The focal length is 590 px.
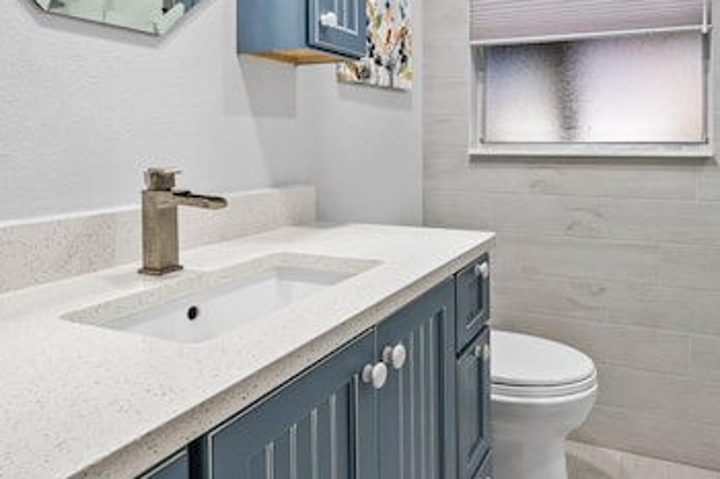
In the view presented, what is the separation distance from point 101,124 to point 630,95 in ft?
5.61

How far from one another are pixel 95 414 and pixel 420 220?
1.92 meters

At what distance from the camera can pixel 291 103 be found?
5.51ft

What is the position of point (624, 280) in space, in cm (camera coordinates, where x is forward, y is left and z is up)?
(203, -96, -15)

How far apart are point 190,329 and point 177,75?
566 mm

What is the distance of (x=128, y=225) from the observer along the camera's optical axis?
1.22 metres

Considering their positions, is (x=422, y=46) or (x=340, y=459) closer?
(x=340, y=459)

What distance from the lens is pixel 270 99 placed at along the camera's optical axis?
5.27 ft

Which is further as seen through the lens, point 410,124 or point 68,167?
point 410,124

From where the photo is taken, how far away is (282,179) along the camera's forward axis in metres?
1.67

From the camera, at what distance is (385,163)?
2.15m

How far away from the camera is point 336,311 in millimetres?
859

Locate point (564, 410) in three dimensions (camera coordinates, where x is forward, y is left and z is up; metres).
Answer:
(1.61, -0.57, -0.46)

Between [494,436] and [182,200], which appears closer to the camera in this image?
[182,200]

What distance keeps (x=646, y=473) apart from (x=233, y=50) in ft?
6.17

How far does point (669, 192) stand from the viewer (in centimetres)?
191

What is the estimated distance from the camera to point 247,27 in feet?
4.73

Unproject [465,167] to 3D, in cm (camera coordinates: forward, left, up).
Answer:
(232, -43, 29)

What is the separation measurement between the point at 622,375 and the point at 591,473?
0.35 m

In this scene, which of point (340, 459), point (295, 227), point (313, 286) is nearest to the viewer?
point (340, 459)

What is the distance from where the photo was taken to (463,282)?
1.28 metres

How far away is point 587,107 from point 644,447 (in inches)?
49.4

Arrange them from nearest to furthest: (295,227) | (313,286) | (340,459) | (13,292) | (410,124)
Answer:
(340,459), (13,292), (313,286), (295,227), (410,124)
